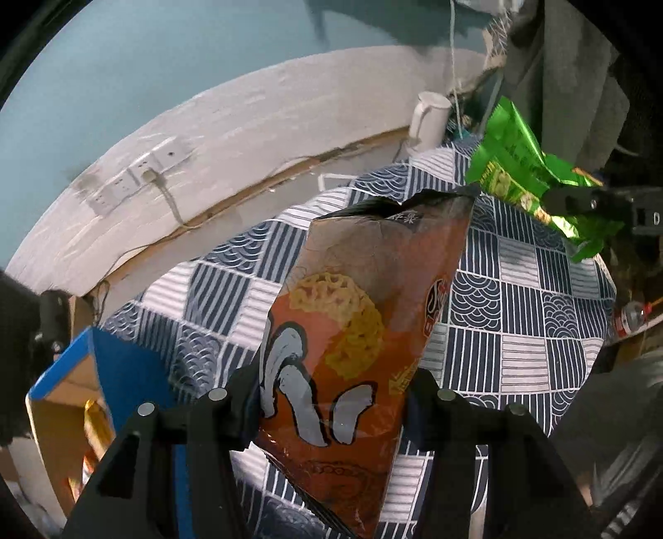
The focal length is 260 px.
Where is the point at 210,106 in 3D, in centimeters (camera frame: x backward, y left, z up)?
(-48.7, 30.5, 44.3)

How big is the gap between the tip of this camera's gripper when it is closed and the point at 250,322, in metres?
0.143

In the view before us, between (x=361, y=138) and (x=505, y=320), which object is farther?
(x=361, y=138)

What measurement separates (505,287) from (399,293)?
28.2 centimetres

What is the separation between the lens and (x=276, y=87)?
1.752 ft

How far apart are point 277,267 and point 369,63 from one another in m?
0.748

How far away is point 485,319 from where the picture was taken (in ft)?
0.847

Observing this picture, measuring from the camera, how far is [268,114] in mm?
599

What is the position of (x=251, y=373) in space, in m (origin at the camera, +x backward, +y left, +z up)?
(-0.090, 0.030, -0.036)

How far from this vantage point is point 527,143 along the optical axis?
0.108 metres

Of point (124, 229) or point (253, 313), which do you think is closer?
point (253, 313)

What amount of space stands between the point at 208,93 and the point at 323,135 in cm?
41.6

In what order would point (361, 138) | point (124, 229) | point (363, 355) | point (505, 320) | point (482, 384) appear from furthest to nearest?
point (361, 138) > point (124, 229) > point (505, 320) > point (482, 384) > point (363, 355)

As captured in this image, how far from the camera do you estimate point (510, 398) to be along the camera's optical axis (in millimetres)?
205

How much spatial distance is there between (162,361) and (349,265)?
0.916 ft

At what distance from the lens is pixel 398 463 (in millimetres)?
190

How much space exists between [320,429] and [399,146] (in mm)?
1041

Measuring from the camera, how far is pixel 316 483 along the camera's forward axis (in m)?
0.072

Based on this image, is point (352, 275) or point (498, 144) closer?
point (352, 275)

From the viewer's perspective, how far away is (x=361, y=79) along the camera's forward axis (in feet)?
2.032

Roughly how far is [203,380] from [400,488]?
0.738 ft

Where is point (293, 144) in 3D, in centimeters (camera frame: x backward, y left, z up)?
(-73.8, 11.8, 43.8)

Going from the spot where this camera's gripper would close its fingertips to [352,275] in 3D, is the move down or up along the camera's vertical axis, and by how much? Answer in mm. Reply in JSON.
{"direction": "up", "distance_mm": 36}

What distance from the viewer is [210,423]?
2.39 inches

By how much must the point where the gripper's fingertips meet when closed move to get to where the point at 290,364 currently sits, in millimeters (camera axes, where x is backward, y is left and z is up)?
(52, 13, 7)

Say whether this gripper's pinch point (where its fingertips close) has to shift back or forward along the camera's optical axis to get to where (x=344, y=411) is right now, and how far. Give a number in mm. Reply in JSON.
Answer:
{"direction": "back", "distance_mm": 58}

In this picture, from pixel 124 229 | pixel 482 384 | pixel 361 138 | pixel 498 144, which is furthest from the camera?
pixel 361 138
